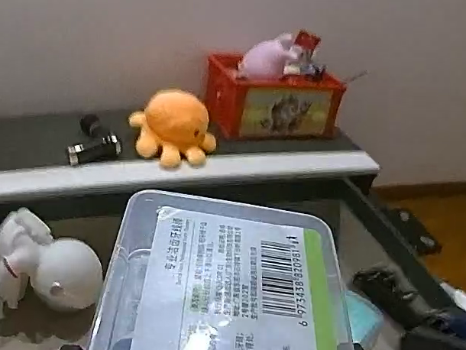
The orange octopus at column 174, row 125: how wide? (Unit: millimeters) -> I'd say 175 mm.
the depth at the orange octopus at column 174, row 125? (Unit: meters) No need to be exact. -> I'd estimate 1.02 m.
